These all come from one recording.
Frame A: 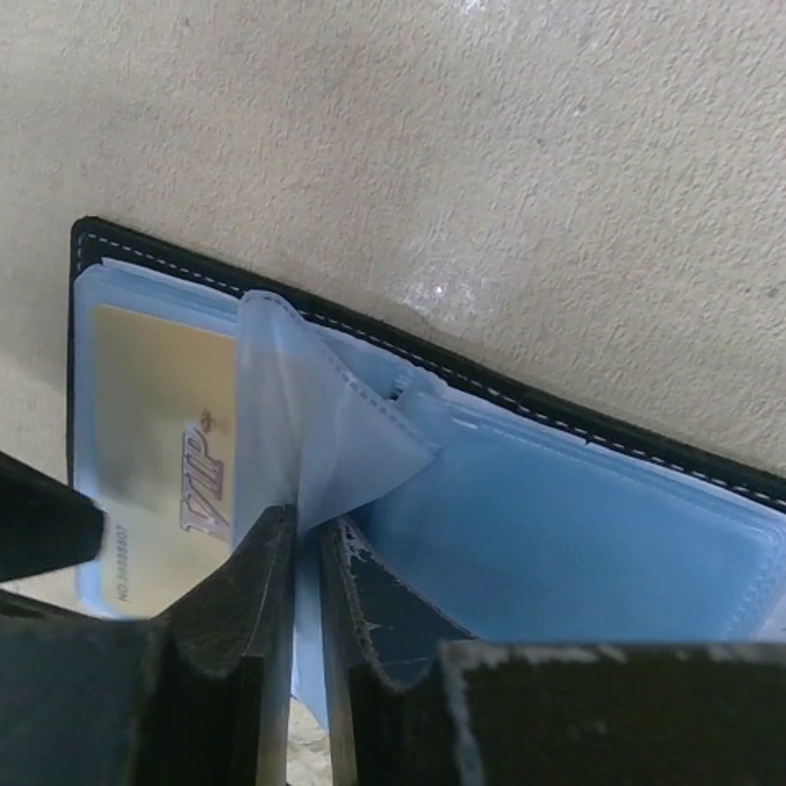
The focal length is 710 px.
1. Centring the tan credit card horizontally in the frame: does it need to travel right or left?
right
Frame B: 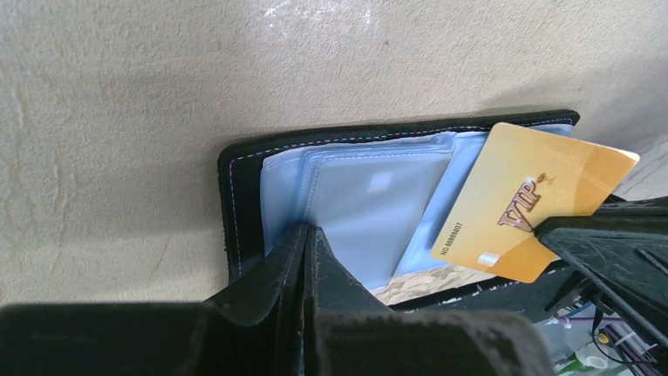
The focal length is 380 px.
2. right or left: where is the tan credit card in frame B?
right
